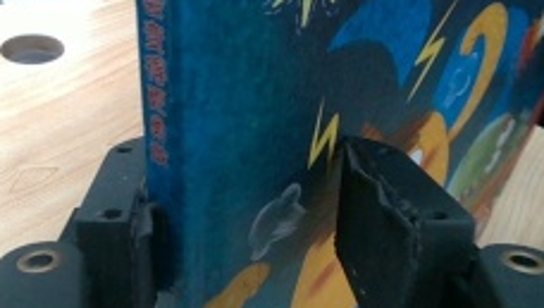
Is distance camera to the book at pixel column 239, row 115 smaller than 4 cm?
no
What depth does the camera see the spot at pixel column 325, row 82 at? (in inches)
That's 3.6 in.
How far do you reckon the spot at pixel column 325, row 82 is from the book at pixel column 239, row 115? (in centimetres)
About 2.0 cm, straight-line.
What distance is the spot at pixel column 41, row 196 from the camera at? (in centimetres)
28.2 cm.
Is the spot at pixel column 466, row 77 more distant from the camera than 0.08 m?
yes
